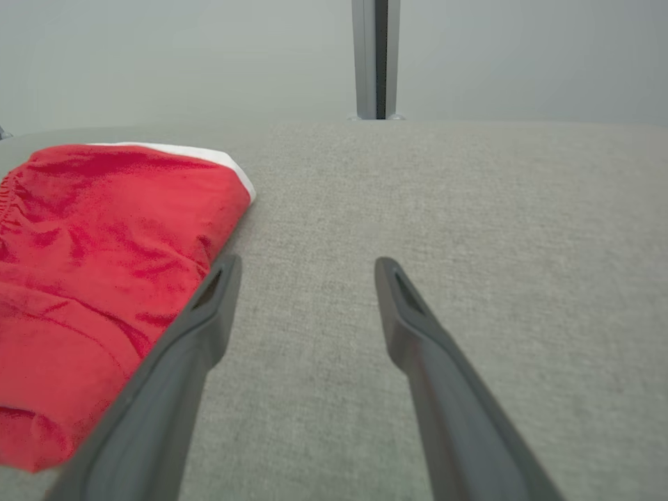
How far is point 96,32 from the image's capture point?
2.030 ft

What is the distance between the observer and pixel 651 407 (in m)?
0.126

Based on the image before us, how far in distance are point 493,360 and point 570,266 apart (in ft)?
0.236

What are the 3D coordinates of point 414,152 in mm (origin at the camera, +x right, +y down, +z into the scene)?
(64, -79, 278)

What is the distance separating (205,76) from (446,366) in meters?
0.724

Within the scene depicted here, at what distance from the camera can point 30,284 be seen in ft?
0.485

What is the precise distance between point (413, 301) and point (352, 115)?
0.607m

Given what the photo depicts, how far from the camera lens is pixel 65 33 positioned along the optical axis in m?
0.631

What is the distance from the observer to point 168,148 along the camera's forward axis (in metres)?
0.213

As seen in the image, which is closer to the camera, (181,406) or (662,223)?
(181,406)

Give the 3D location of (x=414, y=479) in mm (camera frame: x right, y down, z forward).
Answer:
(27, 77, 117)

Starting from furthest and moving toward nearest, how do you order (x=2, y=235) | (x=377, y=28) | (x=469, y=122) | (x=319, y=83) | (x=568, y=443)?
(x=319, y=83) → (x=377, y=28) → (x=469, y=122) → (x=2, y=235) → (x=568, y=443)

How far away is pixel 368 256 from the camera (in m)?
0.190

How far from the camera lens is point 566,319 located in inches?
6.06

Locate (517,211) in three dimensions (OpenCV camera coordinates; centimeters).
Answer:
(10.8, -2.3, 20.8)

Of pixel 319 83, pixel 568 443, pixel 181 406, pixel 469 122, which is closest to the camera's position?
pixel 181 406

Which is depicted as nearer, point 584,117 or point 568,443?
point 568,443

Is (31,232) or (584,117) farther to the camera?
(584,117)

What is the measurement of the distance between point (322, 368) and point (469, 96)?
0.586m

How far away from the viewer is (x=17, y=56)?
0.688 metres

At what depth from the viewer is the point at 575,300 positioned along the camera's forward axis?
0.161 m

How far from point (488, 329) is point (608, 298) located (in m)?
0.059

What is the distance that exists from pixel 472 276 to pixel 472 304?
1.8cm
